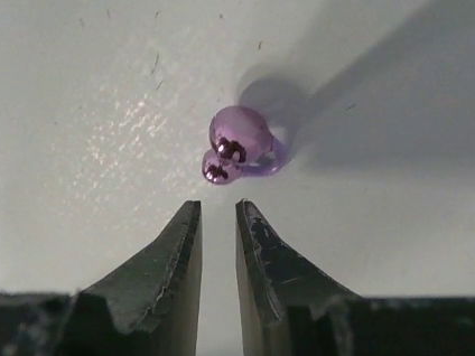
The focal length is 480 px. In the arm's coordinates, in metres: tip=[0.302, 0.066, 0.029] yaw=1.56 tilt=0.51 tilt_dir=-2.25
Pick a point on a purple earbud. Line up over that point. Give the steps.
Purple earbud: pixel (240, 136)
Spot straight below the gripper: (238, 180)
Error right in the image ≈ 0.003 m
Error up in the image ≈ 0.023 m
Image right, in the arm's axes = (cos(yaw), sin(yaw)) = (cos(1.56), sin(1.56)) = (0.011, 1.000)
Image up, in the arm's axes = (-sin(yaw), cos(yaw)) = (-1.000, 0.011)
Move = error right · image right + error up · image up = 0.003 · (0.011, 1.000) + 0.023 · (-1.000, 0.011) = (-0.023, 0.003) m
Goal = tip + move = (0.302, 0.066) + (-0.023, 0.003) = (0.279, 0.069) m
Distance to move = √((-0.023)² + 0.003²) = 0.023 m
Already lined up (within 0.02 m)? 0.023 ≥ 0.02, so no
